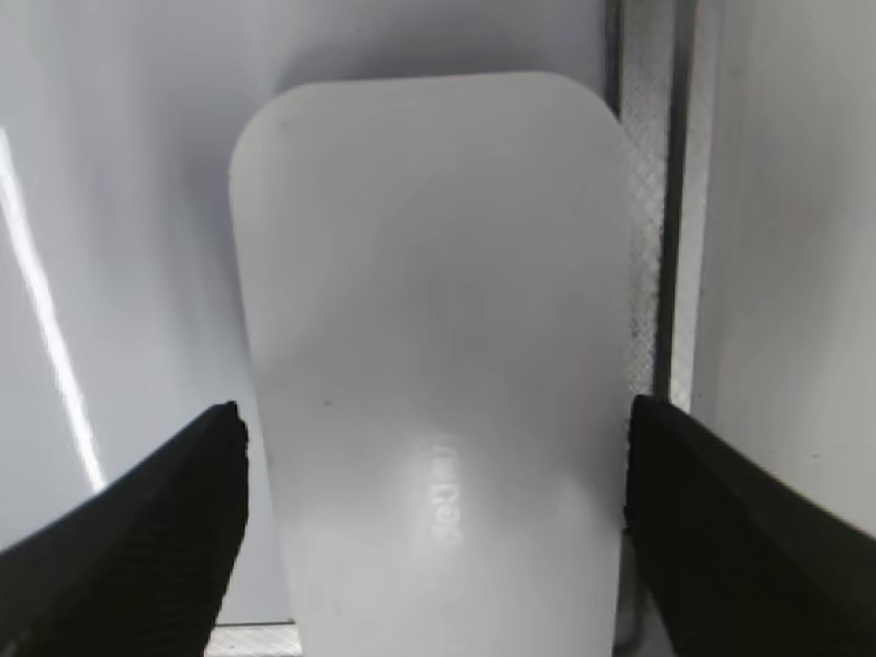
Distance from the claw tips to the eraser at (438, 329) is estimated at 0.023 meters.
